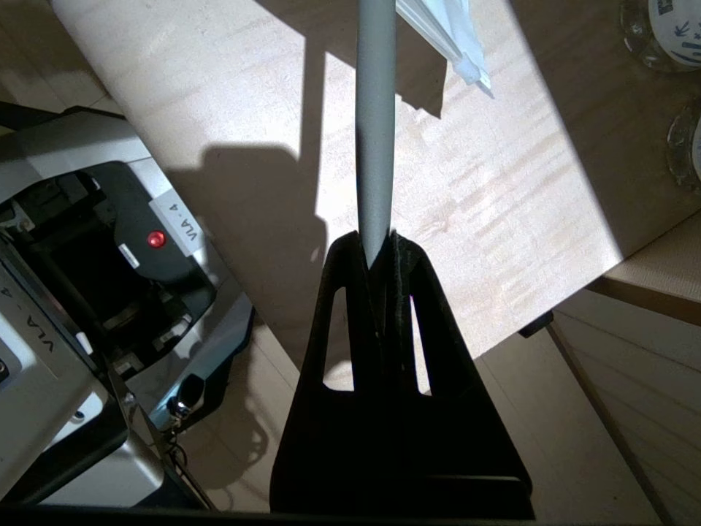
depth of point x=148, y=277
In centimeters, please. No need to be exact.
76
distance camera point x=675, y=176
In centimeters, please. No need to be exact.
29
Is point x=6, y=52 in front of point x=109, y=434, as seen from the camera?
no
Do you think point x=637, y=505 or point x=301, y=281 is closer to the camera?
point x=301, y=281
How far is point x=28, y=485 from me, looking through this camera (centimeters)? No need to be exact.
38
